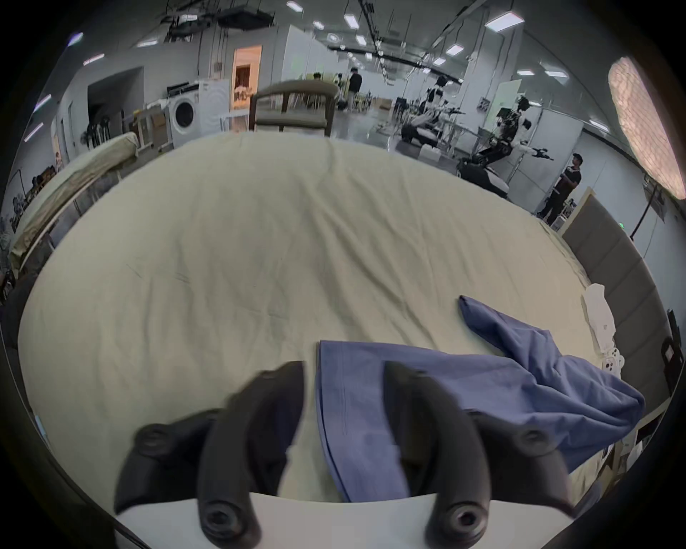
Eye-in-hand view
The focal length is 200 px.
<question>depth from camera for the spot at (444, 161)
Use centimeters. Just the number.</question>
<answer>285.5</answer>
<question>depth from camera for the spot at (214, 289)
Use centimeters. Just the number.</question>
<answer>19.9</answer>
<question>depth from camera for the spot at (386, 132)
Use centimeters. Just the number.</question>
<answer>346.4</answer>
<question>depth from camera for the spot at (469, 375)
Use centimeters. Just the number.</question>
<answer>16.1</answer>
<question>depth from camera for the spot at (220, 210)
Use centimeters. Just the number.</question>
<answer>28.8</answer>
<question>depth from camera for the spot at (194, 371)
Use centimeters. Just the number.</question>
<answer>14.1</answer>
